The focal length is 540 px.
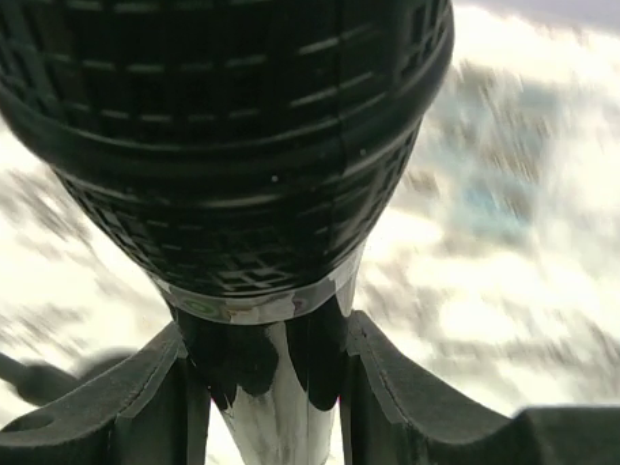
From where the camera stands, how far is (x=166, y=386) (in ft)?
0.301

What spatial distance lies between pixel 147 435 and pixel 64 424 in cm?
1.4

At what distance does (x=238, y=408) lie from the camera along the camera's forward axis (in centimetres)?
12.0

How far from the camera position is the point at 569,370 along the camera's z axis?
1.398 ft

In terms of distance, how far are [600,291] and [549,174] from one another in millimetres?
120

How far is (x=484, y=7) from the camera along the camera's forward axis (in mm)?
628

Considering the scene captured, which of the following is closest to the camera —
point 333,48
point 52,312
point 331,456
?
point 333,48

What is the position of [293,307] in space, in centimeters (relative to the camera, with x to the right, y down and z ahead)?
(-0.3, 1.2, 8.6)

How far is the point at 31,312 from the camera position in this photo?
469 mm

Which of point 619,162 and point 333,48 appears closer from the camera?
point 333,48

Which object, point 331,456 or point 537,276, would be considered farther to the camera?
point 537,276

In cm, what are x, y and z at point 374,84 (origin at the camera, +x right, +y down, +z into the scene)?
(0.7, -1.5, 5.6)

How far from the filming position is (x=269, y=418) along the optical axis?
4.77 inches

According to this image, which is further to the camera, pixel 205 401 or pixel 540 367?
pixel 540 367

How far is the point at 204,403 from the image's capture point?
4.95 inches

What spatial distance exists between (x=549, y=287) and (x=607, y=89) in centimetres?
24.3

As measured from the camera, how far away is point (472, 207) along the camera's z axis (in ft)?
1.623

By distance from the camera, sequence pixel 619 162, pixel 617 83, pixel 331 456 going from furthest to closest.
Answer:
pixel 617 83
pixel 619 162
pixel 331 456

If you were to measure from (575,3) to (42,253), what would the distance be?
0.615 meters

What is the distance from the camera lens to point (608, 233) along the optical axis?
48.2 cm

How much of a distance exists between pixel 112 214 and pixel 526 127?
537 millimetres

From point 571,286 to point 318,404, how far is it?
403 mm

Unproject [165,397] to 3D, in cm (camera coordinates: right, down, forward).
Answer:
(-2.5, 2.8, 9.0)
